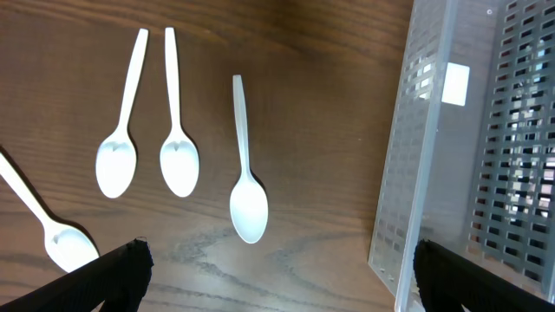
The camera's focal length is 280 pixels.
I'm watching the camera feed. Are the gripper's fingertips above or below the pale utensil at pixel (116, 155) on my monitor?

below

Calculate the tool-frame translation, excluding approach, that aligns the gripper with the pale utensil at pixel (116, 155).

left 160 mm; down 47 mm

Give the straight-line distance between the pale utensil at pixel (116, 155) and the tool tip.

242 mm

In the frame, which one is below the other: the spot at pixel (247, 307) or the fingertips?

the spot at pixel (247, 307)

